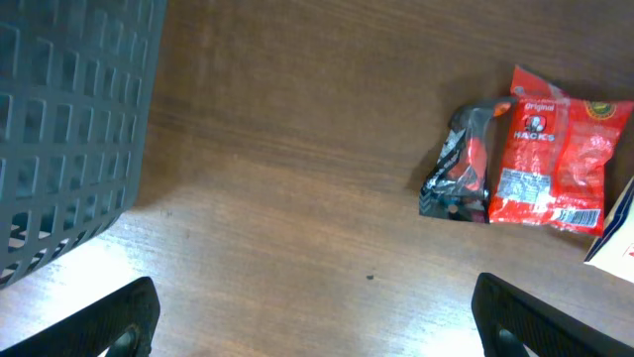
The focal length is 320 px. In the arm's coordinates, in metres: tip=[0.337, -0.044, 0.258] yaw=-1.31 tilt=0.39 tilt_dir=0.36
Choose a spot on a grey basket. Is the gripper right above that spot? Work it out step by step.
Grey basket: at (80, 44)
Going straight down, the gripper lands at: (327, 194)
Gap right in the image ≈ -0.174 m
Gap up in the image ≈ 0.118 m
Image right, in the arm's axes = (cos(yaw), sin(yaw)) = (cos(-1.31), sin(-1.31)) = (0.258, -0.966)
Image up, in the arm's axes = (-sin(yaw), cos(yaw)) = (0.966, 0.258)
Move = gap right × image right + gap up × image up = -0.174 × (0.258, -0.966) + 0.118 × (0.966, 0.258) = (0.069, 0.199) m
Goal = tip + move = (0.337, -0.044) + (0.069, 0.199) = (0.406, 0.155) m
Distance to move = √(0.069² + 0.199²) = 0.211 m
Lined up (within 0.02 m)? 0.211 ≥ 0.02, so no
